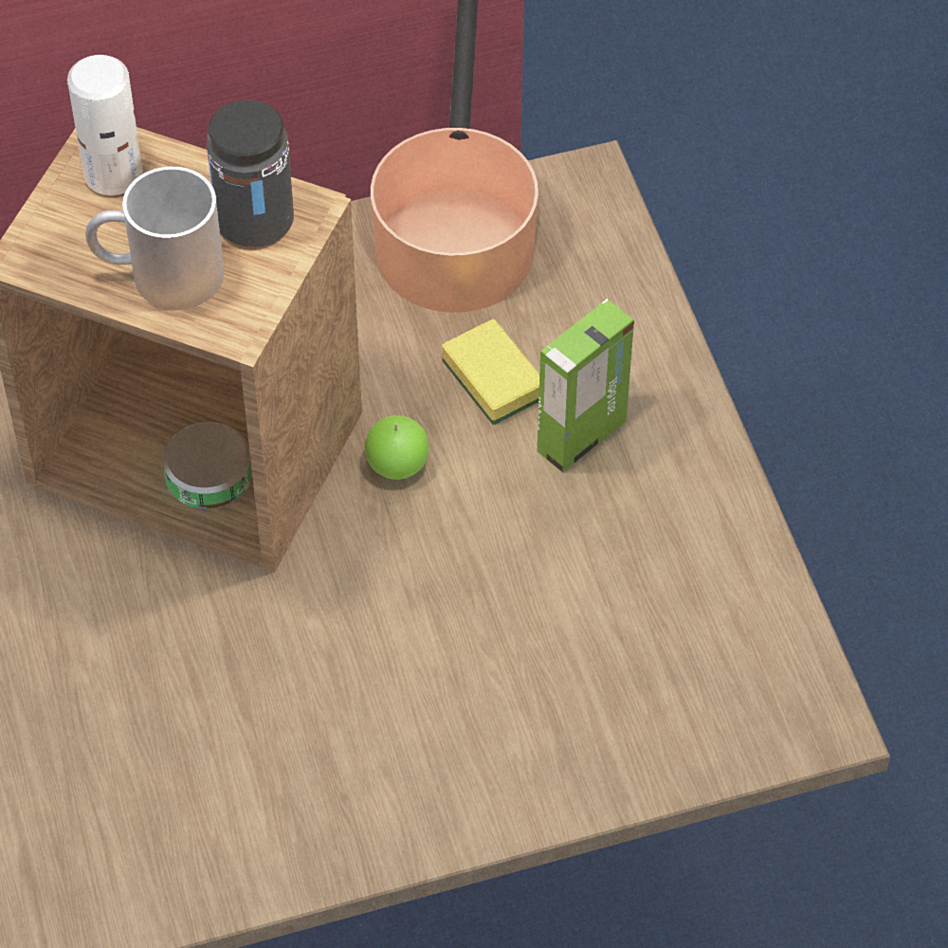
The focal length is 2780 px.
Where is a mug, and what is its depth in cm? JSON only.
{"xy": [168, 237], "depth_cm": 235.4}
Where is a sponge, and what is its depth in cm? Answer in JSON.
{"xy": [492, 371], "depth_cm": 277.0}
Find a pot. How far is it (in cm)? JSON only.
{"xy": [455, 204], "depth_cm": 292.6}
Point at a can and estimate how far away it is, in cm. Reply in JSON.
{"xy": [208, 465], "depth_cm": 267.9}
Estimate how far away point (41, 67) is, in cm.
315.0
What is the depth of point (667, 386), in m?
2.794
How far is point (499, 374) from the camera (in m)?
2.767
